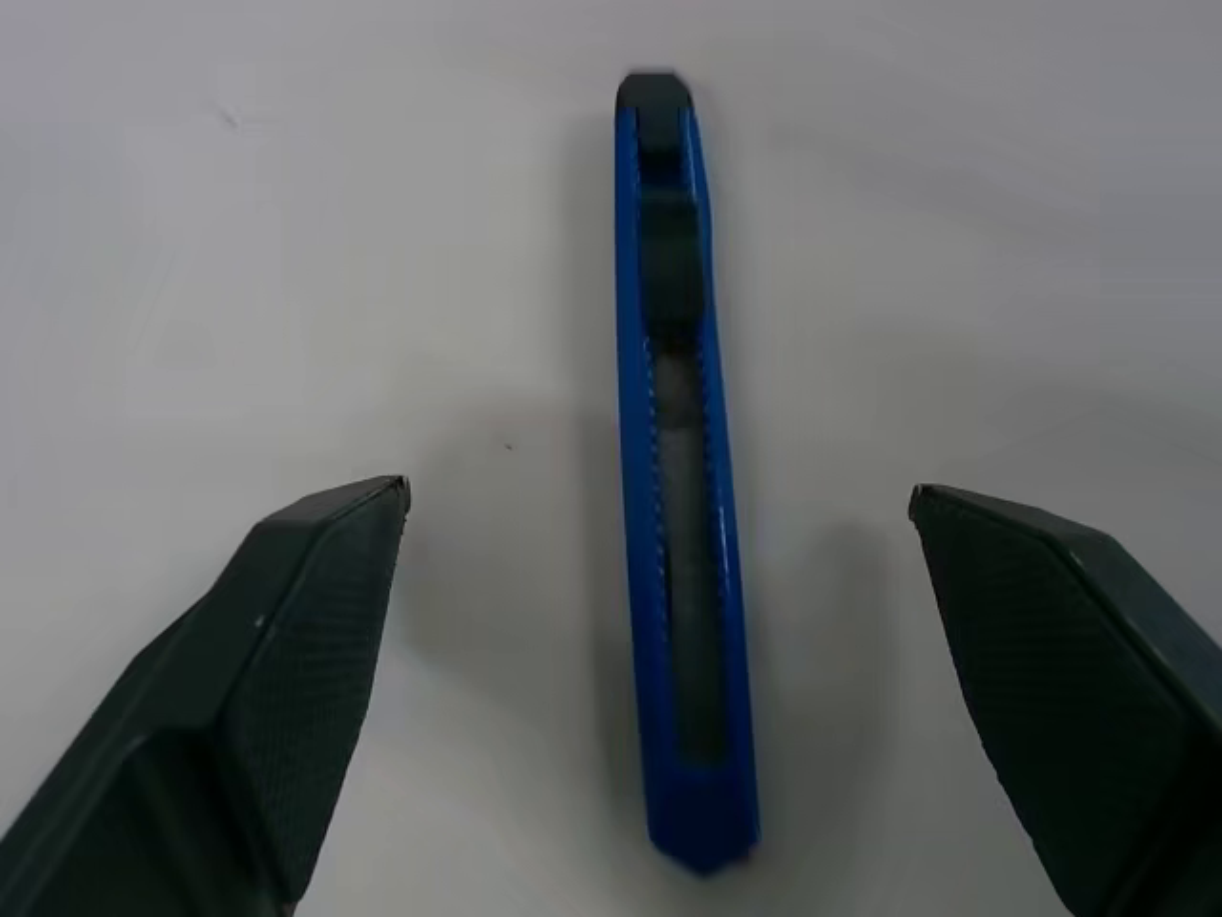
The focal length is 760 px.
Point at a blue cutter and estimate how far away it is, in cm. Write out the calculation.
Location: (669, 218)
Endpoints: (647, 72), (705, 872)
Size in the image = sqrt((705 - 647)^2 + (872 - 72)^2) = 802 px
Actual size: about 12.6 cm
Depth = focal length * actual size / size in the image = 760 * 12.6 / 802 = 11.9 cm
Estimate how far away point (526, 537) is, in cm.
11.3
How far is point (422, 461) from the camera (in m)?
0.116
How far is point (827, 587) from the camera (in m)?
0.109
